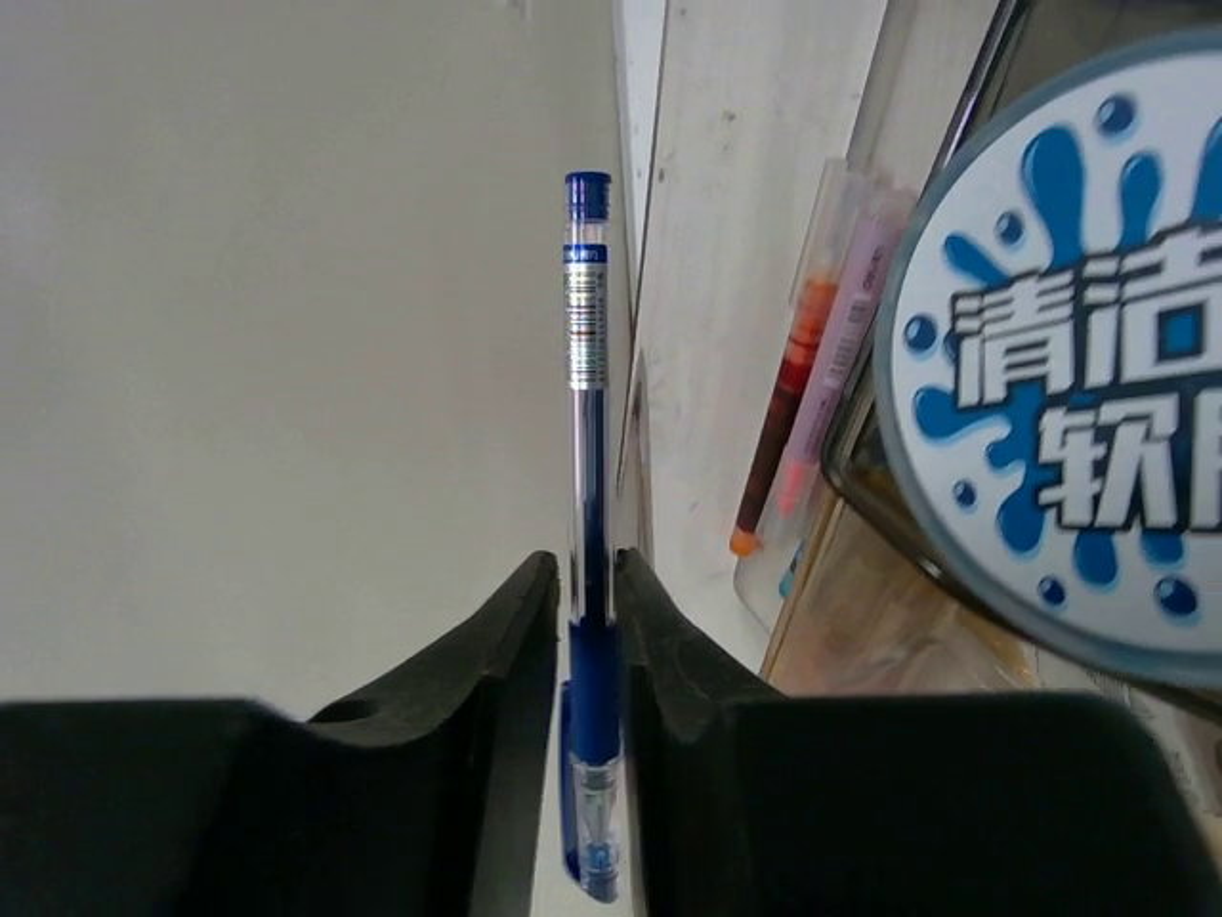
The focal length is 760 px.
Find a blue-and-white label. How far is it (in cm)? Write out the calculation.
Pixel: (1051, 325)
Endpoints: (1050, 88), (1050, 616)
Apparent span = 616 - 88 = 528 px
True span ≈ 5.7 cm
Distance from the camera = focal length · true span / apparent span = 760 · 5.7 / 528 = 8.2 cm
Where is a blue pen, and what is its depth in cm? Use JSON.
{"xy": [592, 702], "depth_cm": 12.5}
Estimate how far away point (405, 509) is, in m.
0.34
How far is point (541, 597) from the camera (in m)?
0.11
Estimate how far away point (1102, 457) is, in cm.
7.9
